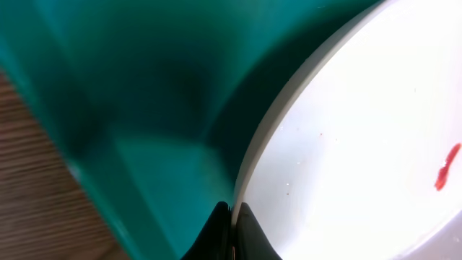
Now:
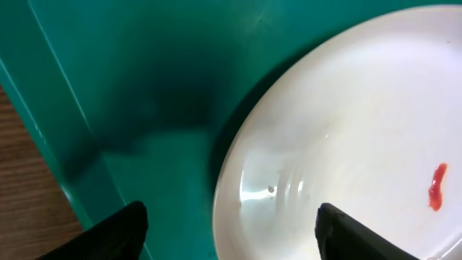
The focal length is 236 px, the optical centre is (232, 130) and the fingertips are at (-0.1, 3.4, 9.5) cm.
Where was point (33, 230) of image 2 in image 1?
[33, 199]
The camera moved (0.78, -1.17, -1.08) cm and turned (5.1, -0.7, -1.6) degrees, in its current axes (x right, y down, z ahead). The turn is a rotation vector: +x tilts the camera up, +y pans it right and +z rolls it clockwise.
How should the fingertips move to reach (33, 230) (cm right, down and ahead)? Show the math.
In image 1: (33, 199)
Lens distortion: small
Without the rotation = (33, 199) rotated by (-5.1, 0.7, 1.6) degrees = (30, 216)
Disparity in y = 216 - 230 = -14 px
Pixels from centre = 216 - 130 = 86 px
Depth = (focal length × move down - pixels from centre × move ahead) / disparity = (236 × (-1.17) - 86 × (-1.08)) / (-14) = (-276.12 - (-92.88)) / (-14) = -183.24 / (-14) = 13.1 cm
Right of the camera ≈ -11.2 cm
Down from the camera ≈ 5.6 cm
Offset = (right, down, depth) - fingertips = (-11.2, 5.6, 13.1) - (-0.1, 3.4, 9.5) = (-11.1, 2.2, 3.6) cm
Would the fingertips close on that exact spot? no
